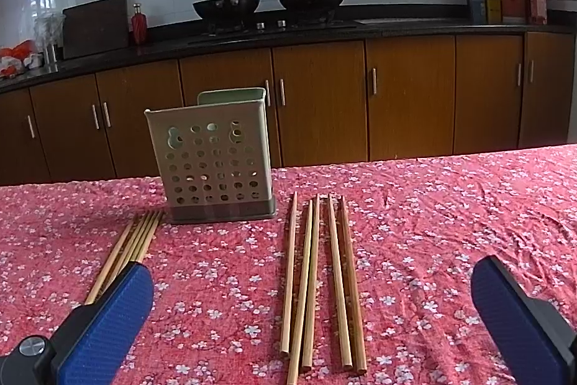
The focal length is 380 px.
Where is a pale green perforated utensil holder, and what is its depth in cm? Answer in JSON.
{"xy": [215, 160], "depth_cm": 41.3}
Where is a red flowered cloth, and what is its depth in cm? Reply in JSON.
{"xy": [531, 247], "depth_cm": 34.1}
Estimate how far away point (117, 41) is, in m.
1.814
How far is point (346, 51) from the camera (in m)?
1.509
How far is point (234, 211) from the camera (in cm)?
43.9
